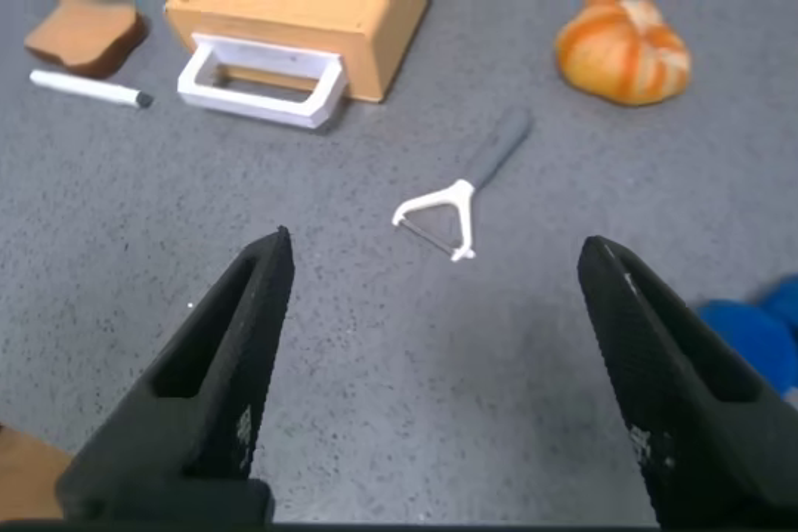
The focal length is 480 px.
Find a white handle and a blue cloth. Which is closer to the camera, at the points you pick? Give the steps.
White handle: pixel (222, 50), depth ~ 43.1 cm
Blue cloth: pixel (754, 333), depth ~ 26.2 cm
Compare the depths: 26.2 < 43.1
Closer: blue cloth
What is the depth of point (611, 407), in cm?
30.4
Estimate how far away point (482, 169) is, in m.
0.375
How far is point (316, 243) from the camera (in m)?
0.384
